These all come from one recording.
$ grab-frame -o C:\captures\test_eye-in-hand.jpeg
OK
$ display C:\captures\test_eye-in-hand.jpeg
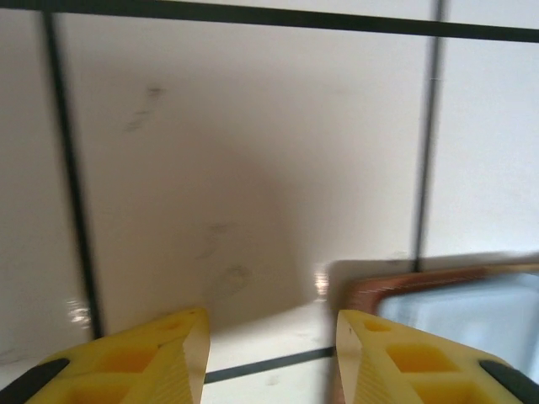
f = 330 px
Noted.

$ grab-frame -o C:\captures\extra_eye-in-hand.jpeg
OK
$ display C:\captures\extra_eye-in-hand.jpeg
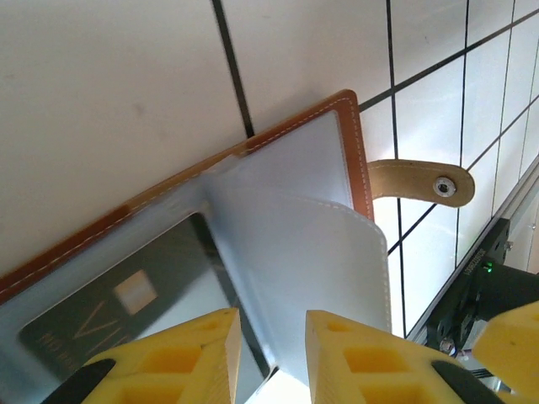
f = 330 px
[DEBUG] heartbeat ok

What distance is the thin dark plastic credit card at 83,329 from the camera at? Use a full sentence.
The distance between the camera and the thin dark plastic credit card at 83,329 comes out to 0.092 m.

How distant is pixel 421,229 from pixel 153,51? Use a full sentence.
The vector from pixel 153,51 to pixel 421,229 has a length of 0.219 m.

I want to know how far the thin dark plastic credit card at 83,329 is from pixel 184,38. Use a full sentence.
A string stretched from the thin dark plastic credit card at 83,329 to pixel 184,38 would measure 0.088 m.

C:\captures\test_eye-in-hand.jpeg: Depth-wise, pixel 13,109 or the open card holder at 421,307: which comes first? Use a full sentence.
Between pixel 13,109 and the open card holder at 421,307, the one that comes first in depth is pixel 13,109.

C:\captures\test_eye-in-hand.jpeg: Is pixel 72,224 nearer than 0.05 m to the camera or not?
nope

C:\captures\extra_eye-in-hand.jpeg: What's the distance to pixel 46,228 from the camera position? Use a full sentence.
In camera coordinates, pixel 46,228 has a depth of 0.084 m.

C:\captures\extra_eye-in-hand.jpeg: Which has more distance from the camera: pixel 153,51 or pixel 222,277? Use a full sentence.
Of pixel 222,277 and pixel 153,51, the camera is farther from pixel 222,277.

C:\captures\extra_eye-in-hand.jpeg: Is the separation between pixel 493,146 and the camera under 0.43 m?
yep

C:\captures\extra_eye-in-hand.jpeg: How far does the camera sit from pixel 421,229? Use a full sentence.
The distance from the camera to pixel 421,229 is 0.245 m.

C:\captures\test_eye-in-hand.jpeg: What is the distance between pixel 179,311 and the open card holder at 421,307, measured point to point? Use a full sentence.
Measured point to point, pixel 179,311 and the open card holder at 421,307 are 0.073 m apart.

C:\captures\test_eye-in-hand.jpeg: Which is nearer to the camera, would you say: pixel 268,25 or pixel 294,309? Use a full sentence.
Comparing pixel 268,25 with pixel 294,309, the nearer to the camera is pixel 268,25.

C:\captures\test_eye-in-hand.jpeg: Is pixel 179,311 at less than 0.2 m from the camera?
yep

